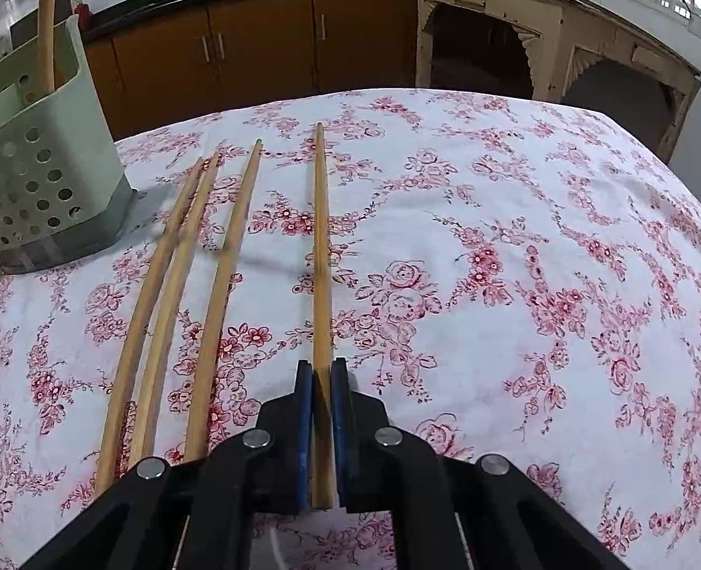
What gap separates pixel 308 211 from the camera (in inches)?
7.65

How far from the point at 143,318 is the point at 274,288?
66 mm

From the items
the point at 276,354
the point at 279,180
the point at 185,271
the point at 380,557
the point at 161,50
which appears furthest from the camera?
the point at 161,50

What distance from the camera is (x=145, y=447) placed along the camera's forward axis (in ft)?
0.35

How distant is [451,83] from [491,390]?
1149 mm

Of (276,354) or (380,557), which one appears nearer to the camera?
(380,557)

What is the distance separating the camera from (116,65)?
865mm

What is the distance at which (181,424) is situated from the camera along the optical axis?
115 millimetres

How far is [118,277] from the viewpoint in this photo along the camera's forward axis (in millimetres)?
162

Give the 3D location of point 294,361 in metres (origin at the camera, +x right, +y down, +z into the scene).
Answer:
(-0.022, 0.031, 0.135)

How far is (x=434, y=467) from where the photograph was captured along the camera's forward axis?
0.225 ft

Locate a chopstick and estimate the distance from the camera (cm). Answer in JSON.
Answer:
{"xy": [320, 279], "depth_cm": 16.2}

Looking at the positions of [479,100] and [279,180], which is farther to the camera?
[479,100]

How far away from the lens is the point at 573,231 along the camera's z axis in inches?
7.54

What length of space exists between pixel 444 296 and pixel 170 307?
0.13 metres

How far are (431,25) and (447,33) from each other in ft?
0.39

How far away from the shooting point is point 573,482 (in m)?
0.10

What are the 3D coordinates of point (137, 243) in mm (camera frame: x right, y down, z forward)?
(-128, -25, 178)
